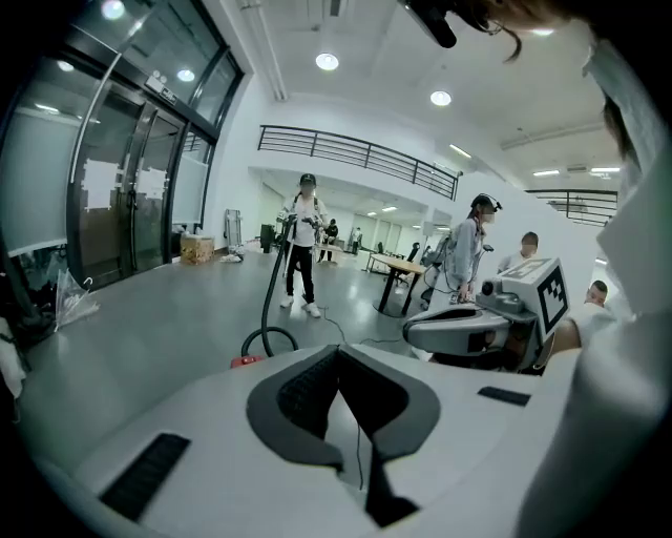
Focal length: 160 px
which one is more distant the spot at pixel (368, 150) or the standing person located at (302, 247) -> The spot at pixel (368, 150)
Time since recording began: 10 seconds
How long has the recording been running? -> The recording has been running for 10 seconds.
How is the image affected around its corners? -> The corners are dark, as in a round wide-angle view.
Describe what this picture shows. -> A wide-angle view of a bright indoor space with a grey floor, glass doors on the left, several people, a wooden-topped table and a gripper in the foreground.
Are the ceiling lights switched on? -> Yes, they are on.
